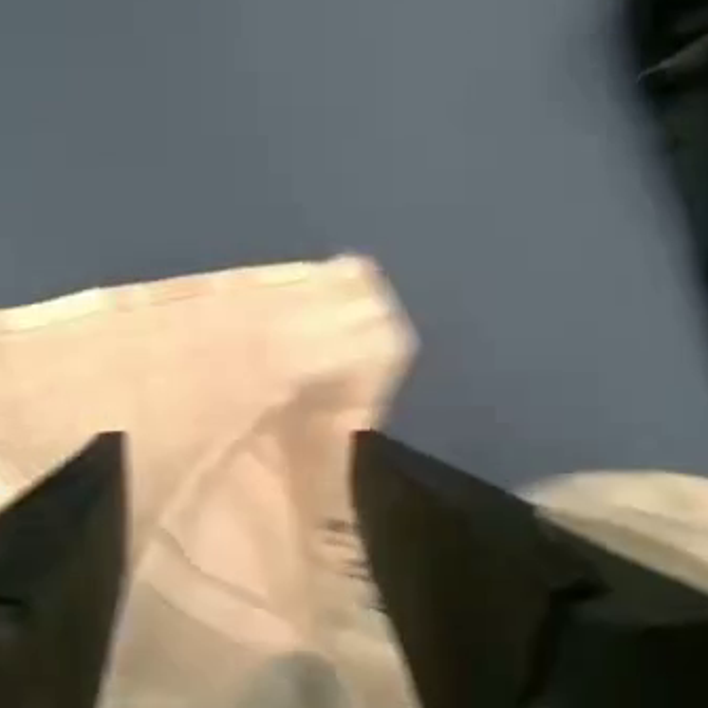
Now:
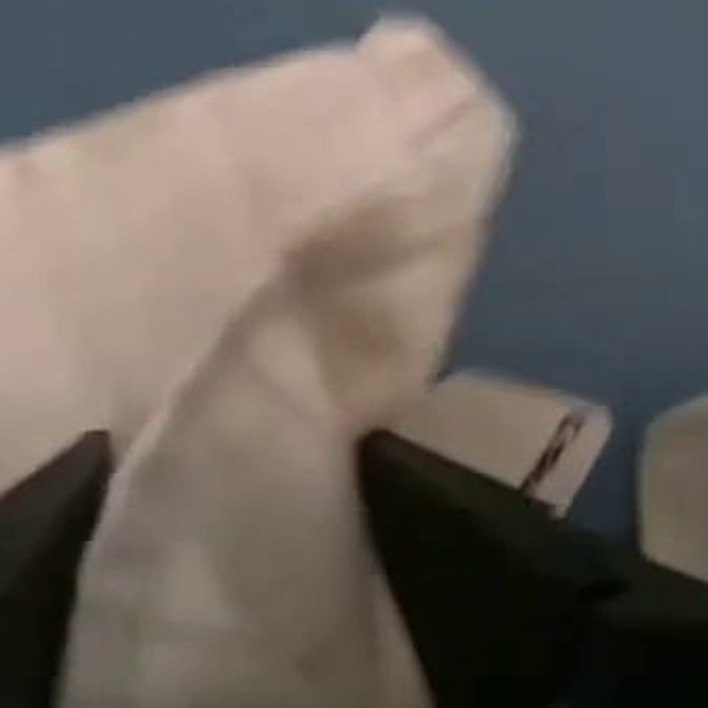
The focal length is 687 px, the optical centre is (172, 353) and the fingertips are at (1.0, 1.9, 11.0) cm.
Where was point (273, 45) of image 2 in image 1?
[267, 255]
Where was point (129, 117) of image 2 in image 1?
[184, 281]
